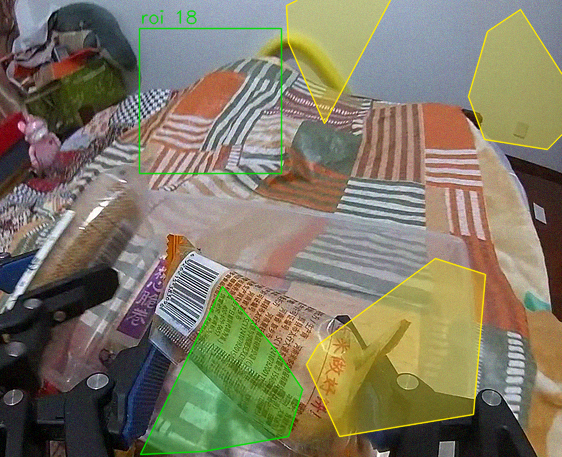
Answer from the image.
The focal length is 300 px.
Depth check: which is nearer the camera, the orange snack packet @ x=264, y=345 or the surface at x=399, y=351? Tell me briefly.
The orange snack packet @ x=264, y=345 is closer to the camera.
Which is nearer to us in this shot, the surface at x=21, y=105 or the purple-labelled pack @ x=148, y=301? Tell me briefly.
That would be the purple-labelled pack @ x=148, y=301.
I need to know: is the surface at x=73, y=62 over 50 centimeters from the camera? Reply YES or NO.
YES
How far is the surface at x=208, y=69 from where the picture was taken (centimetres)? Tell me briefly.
It's roughly 143.4 centimeters from the lens.
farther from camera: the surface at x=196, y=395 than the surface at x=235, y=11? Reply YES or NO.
NO
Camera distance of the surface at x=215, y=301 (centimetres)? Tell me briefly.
Around 9.3 centimeters.
